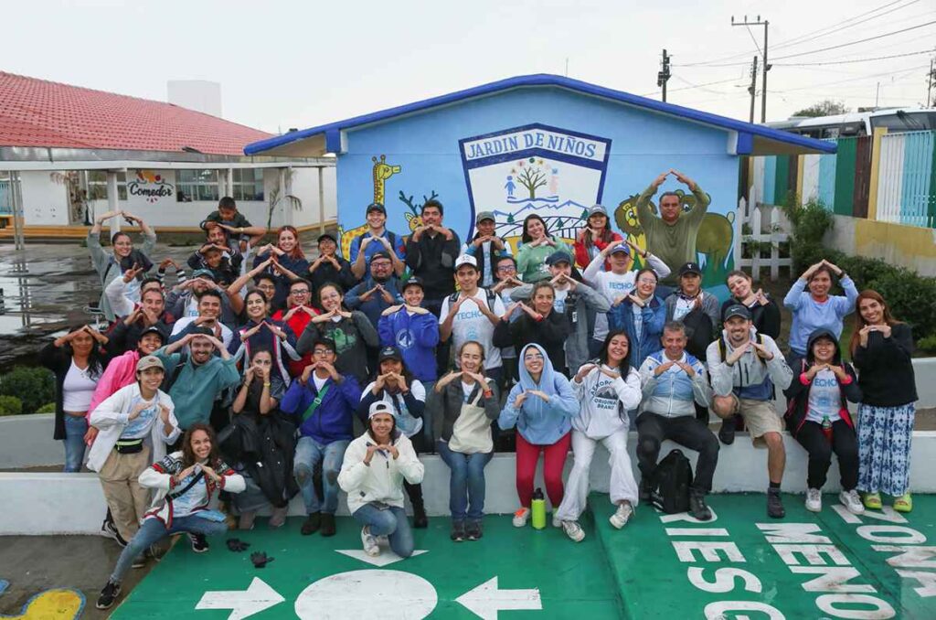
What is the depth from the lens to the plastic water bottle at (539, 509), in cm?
598.8
